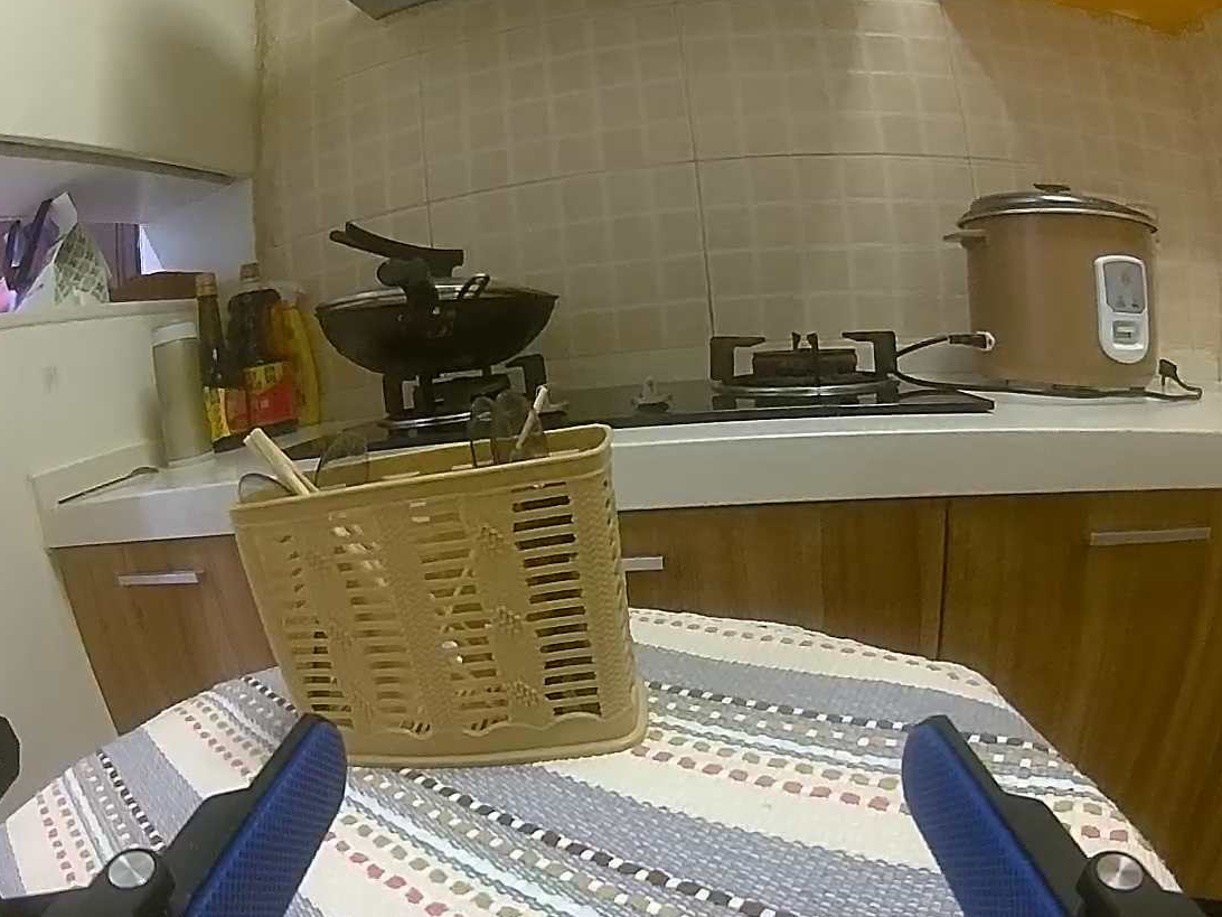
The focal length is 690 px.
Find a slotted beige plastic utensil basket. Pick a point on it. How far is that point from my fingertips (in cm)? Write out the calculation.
Where the fingertips would meet: pixel (635, 728), depth ≈ 12.9 cm
Slotted beige plastic utensil basket: pixel (442, 606), depth ≈ 30.1 cm
Forward = object depth - fingertip depth = 30.1 - 12.9 = 17.2 cm
Right of the fingertips ≈ -8.5 cm
Down from the fingertips ≈ -0.6 cm
Straight-line distance = √(forward² + right² + down²) = √(17.2² + (-8.5)² + (-0.6)²) = 19.2 cm
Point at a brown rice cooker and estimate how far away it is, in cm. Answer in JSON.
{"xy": [1058, 262], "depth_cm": 63.9}
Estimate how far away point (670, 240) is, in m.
1.02
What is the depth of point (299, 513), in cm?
28.9
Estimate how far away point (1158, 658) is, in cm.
51.7
